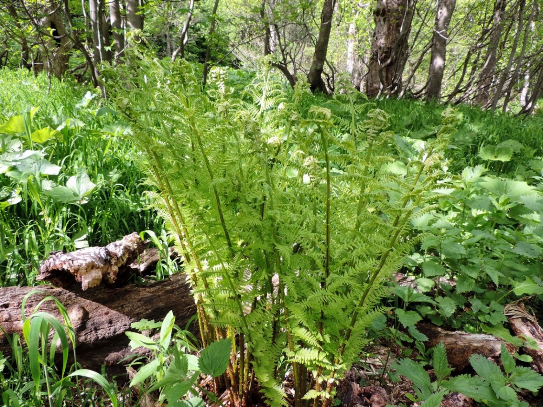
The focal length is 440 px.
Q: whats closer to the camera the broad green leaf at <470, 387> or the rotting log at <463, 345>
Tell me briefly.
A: The broad green leaf is closer.
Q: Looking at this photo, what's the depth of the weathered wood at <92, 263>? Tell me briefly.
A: Around 106.7 cm.
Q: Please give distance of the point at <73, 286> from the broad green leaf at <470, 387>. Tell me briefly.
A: It's about 93.5 cm.
